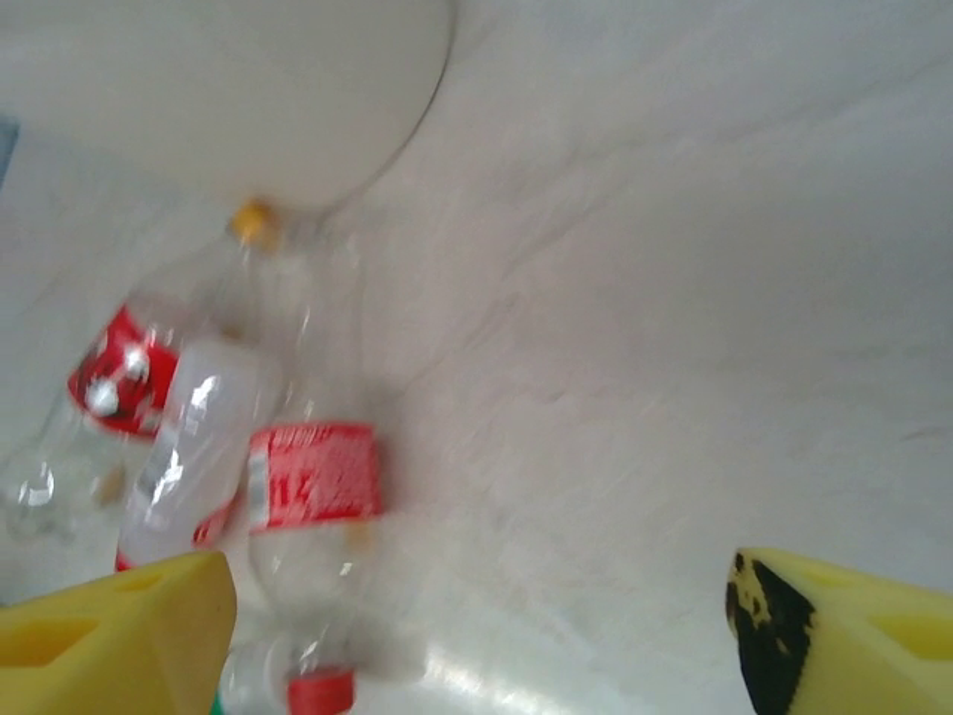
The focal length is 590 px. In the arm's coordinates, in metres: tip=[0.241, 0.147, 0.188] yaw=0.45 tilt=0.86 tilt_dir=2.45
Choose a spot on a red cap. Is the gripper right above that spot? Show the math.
Red cap: at (322, 691)
Where the gripper would land: (661, 556)
Gap right in the image ≈ -0.145 m
Gap up in the image ≈ -0.058 m
Image right, in the arm's axes = (cos(yaw), sin(yaw)) = (cos(0.45), sin(0.45)) = (0.900, 0.435)
Image up, in the arm's axes = (-sin(yaw), cos(yaw)) = (-0.435, 0.900)
Move = gap right · image right + gap up · image up = -0.145 · (0.900, 0.435) + (-0.058) · (-0.435, 0.900) = (-0.105, -0.115) m
Target = tip + move = (0.241, 0.147) + (-0.105, -0.115) = (0.136, 0.032) m
Length of the move = √((-0.105)² + (-0.115)²) = 0.156 m
Lined up (within 0.02 m)? 0.156 ≥ 0.02, so no
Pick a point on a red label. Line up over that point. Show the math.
Red label: at (121, 380)
Where the gripper would land: (661, 556)
Gap right in the image ≈ -0.278 m
Gap up in the image ≈ 0.094 m
Image right, in the arm's axes = (cos(yaw), sin(yaw)) = (cos(0.45), sin(0.45)) = (0.900, 0.435)
Image up, in the arm's axes = (-sin(yaw), cos(yaw)) = (-0.435, 0.900)
Move = gap right · image right + gap up · image up = -0.278 · (0.900, 0.435) + 0.094 · (-0.435, 0.900) = (-0.291, -0.036) m
Target = tip + move = (0.241, 0.147) + (-0.291, -0.036) = (-0.050, 0.111) m
Length of the move = √((-0.291)² + (-0.036)²) = 0.293 m
Lined up before moving (within 0.02 m)? 0.293 ≥ 0.02, so no
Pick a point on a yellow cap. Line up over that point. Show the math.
Yellow cap: at (256, 224)
Where the gripper would land: (661, 556)
Gap right in the image ≈ -0.199 m
Gap up in the image ≈ 0.182 m
Image right, in the arm's axes = (cos(yaw), sin(yaw)) = (cos(0.45), sin(0.45)) = (0.900, 0.435)
Image up, in the arm's axes = (-sin(yaw), cos(yaw)) = (-0.435, 0.900)
Move = gap right · image right + gap up · image up = -0.199 · (0.900, 0.435) + 0.182 · (-0.435, 0.900) = (-0.258, 0.077) m
Target = tip + move = (0.241, 0.147) + (-0.258, 0.077) = (-0.017, 0.224) m
Length of the move = √((-0.258)² + 0.077²) = 0.269 m
Lined up before moving (within 0.02 m)? 0.269 ≥ 0.02, so no
